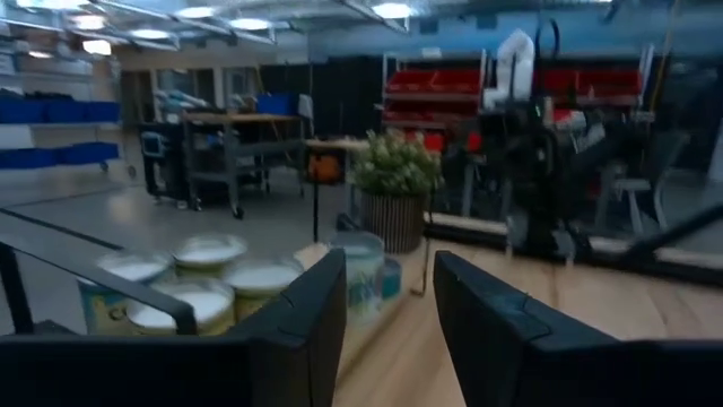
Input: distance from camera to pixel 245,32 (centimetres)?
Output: about 473.0 cm
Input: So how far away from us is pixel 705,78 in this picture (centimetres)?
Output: about 357.7 cm
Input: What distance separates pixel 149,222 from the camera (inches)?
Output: about 136.0 in
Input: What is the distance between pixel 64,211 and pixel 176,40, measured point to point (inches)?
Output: about 102.5 in
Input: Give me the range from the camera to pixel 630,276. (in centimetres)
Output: about 65.5 cm
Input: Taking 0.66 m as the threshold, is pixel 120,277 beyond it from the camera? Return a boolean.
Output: false
